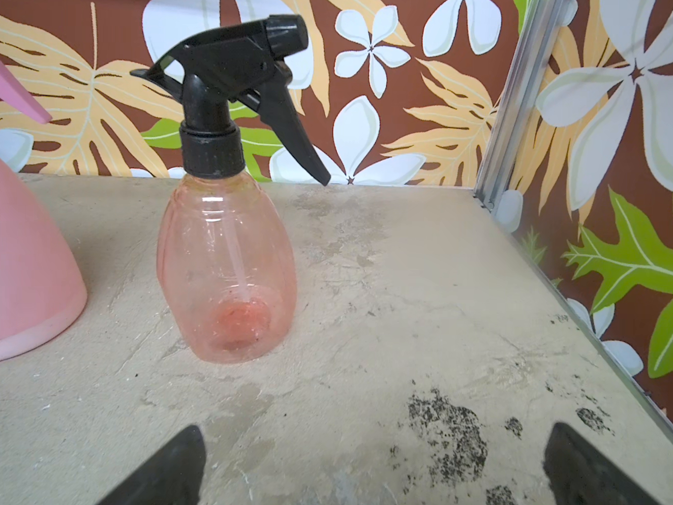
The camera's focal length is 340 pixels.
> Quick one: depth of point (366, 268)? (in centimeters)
Around 33.7 centimeters.
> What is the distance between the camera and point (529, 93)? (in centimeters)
Estimated at 43.5 centimeters.
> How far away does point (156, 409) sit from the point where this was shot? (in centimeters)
Maybe 22.2 centimeters.
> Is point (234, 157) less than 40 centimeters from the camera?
Yes
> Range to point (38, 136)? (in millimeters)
458 millimeters from the camera.
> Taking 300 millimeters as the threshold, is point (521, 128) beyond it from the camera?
Yes
